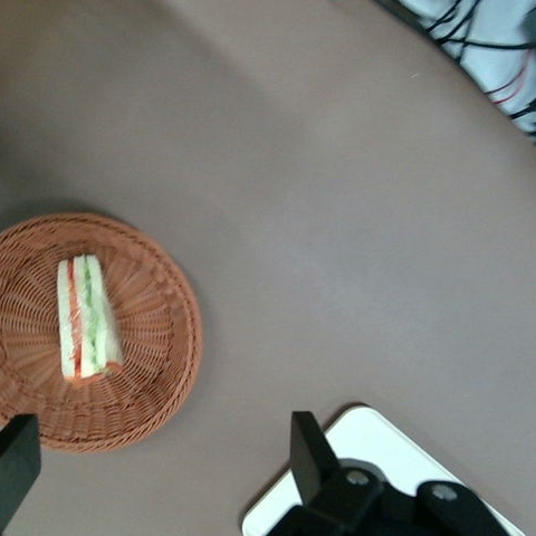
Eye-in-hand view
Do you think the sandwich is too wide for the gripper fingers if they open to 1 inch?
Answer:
yes
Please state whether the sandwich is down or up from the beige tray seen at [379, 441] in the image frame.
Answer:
up
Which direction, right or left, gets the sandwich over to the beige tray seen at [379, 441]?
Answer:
right
